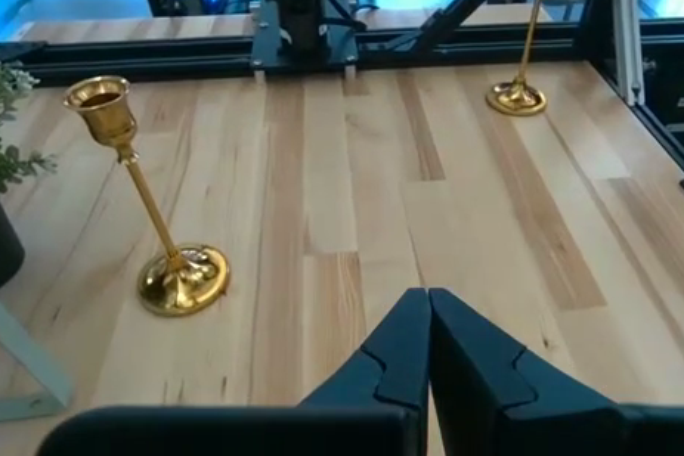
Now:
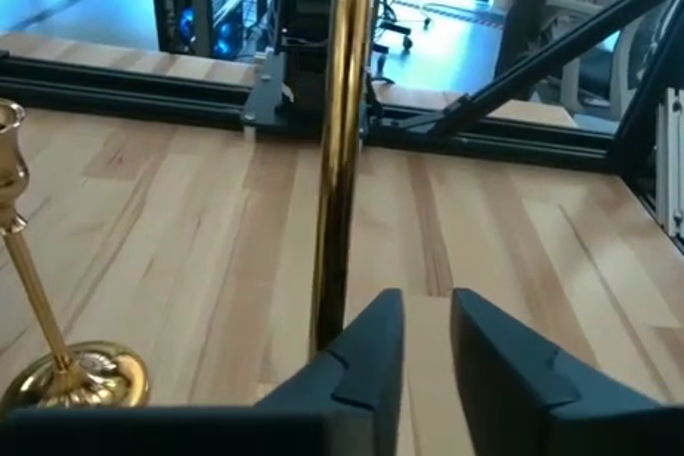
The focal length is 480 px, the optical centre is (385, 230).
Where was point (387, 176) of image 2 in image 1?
[381, 93]
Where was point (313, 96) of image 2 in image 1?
[306, 35]
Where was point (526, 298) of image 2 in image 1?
[503, 176]
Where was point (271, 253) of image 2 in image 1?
[296, 168]
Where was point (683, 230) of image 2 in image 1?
[641, 99]
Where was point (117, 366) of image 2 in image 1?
[207, 257]
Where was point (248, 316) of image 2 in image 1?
[288, 214]
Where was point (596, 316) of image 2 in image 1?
[558, 178]
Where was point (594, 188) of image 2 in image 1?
[564, 75]
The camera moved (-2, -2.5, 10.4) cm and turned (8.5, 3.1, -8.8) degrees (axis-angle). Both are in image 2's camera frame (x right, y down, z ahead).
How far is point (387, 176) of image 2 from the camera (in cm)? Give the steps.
In image 1: (381, 93)
Lens distortion: small
Without the rotation = (381, 93) rotated by (-8.5, -3.1, 8.8) degrees = (371, 166)
Disparity in x = 371 - 387 = -16 px
Pixels from centre = 371 - 385 = -14 px
Depth = (focal length * move right - pixels from centre * move ahead) / disparity = (480 * (-2) - (-14) * 10.4) / (-16) = (-960 - (-145.6)) / (-16) = -814.4 / (-16) = 50.9 cm
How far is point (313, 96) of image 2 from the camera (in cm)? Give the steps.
In image 1: (306, 35)
Lens distortion: small
Without the rotation = (306, 35) rotated by (-8.5, -3.1, 8.8) degrees = (308, 101)
Disparity in x = 308 - 313 = -5 px, too small to triangulate
Depth: about 50.0 cm
